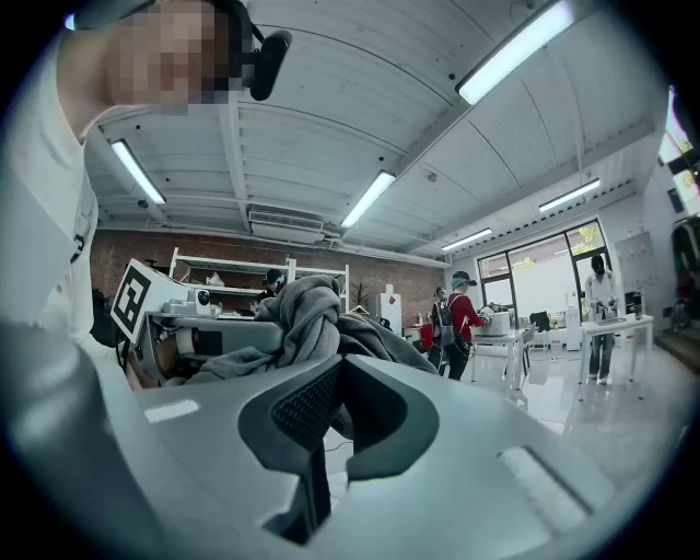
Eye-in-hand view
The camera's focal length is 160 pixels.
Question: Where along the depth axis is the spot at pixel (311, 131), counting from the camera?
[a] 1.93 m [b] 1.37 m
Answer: b

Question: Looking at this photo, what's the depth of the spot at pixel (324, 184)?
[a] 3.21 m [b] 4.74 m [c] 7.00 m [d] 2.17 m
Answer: d

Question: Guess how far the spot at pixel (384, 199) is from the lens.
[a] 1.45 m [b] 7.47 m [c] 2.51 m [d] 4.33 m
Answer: c

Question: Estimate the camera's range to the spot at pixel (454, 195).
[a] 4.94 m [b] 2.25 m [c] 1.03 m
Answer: b

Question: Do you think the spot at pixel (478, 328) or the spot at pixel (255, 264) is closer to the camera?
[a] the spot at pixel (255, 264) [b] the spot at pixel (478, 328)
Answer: b

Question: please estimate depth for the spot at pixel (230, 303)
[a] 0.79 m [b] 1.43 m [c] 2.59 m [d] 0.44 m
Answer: c

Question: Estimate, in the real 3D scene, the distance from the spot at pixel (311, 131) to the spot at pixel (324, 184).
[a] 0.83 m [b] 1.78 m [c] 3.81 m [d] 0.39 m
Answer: a

